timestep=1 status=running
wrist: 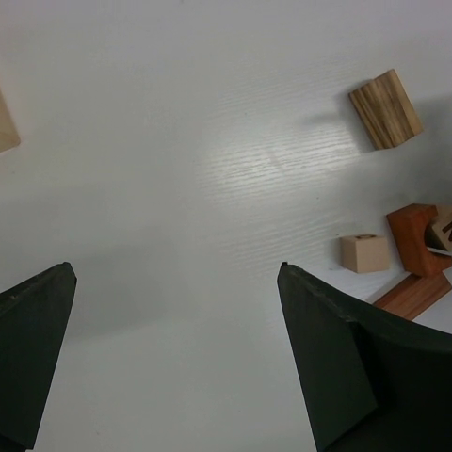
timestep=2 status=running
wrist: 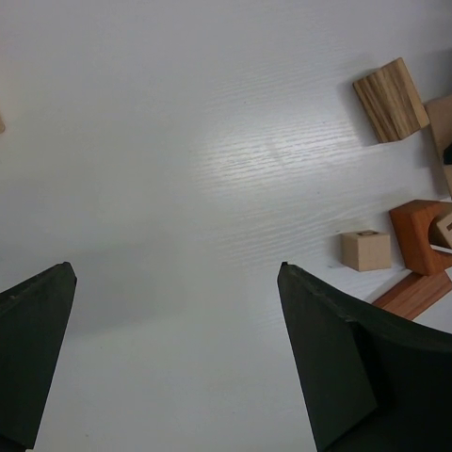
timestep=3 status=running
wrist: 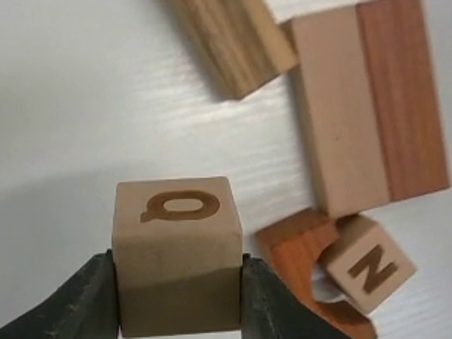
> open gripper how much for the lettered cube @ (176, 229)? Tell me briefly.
For the lettered cube @ (176, 229), the width is 29 mm.
